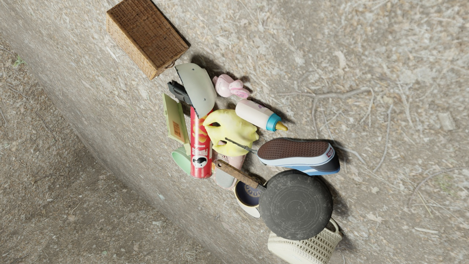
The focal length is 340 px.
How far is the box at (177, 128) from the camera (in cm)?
110.1
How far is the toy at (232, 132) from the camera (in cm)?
96.7
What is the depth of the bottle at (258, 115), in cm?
84.1
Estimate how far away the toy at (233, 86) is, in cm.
85.3
